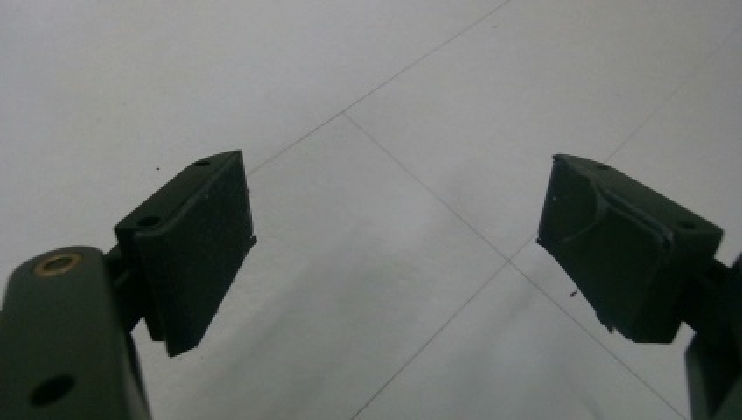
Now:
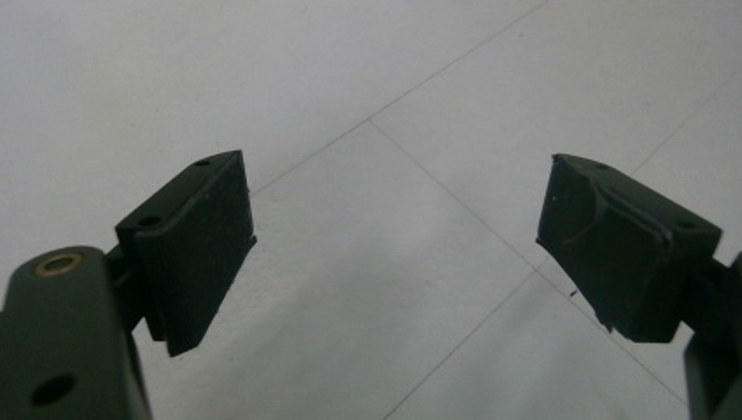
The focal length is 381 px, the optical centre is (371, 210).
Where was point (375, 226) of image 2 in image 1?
[349, 221]
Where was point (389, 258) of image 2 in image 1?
[364, 252]
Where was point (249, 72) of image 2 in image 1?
[220, 64]
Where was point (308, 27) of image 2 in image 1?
[281, 17]
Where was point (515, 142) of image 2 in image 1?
[489, 134]
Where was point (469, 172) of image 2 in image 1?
[444, 165]
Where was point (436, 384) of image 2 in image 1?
[411, 377]
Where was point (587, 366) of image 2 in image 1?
[558, 355]
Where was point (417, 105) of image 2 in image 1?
[392, 98]
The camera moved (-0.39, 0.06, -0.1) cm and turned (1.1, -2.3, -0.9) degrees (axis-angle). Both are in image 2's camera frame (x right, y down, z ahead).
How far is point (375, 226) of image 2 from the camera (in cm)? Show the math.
In image 1: (349, 221)
Lens distortion: small
Corrected for the turn = (349, 221) rotated by (-1.1, 2.3, 0.9) degrees = (364, 228)
Shift in x = 364 - 375 = -11 px
Pixels from centre = 364 - 371 = -7 px
Depth = (focal length × move right - pixels from centre × move ahead) / shift = (381 × (-0.39) - (-7) × (-0.1)) / (-11) = (-148.59 - 0.7) / (-11) = -149.29 / (-11) = 13.6 cm
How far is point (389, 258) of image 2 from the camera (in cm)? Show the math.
In image 1: (364, 252)
Lens distortion: small
Corrected for the turn = (364, 252) rotated by (-1.1, 2.3, 0.9) degrees = (379, 259)
Shift in x = 379 - 389 = -10 px
Pixels from centre = 379 - 371 = 8 px
Depth = (focal length × move right - pixels from centre × move ahead) / shift = (381 × (-0.39) - 8 × (-0.1)) / (-10) = (-148.59 - (-0.8)) / (-10) = -147.79 / (-10) = 14.8 cm
